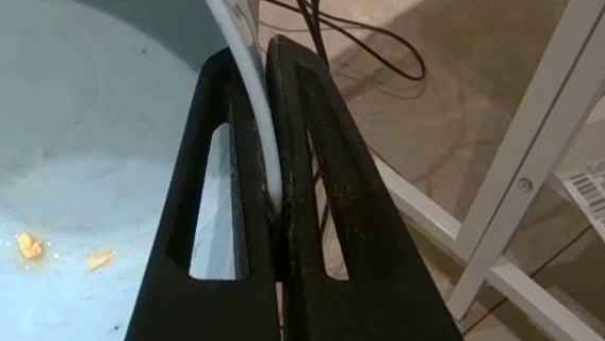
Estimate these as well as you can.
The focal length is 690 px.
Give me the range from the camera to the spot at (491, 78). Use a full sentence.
The distance from the camera to the spot at (491, 78) is 108.3 cm.
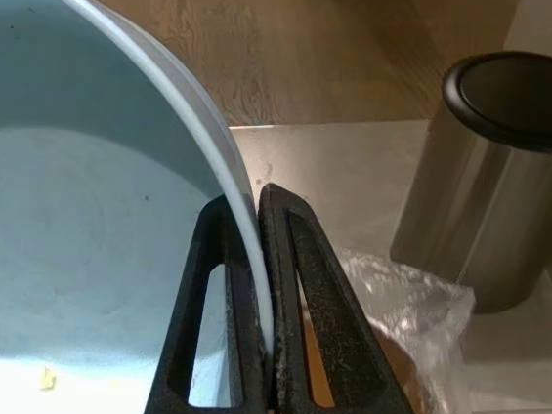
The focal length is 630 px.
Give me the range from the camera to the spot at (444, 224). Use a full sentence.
The distance from the camera to the spot at (444, 224) is 88.0 cm.
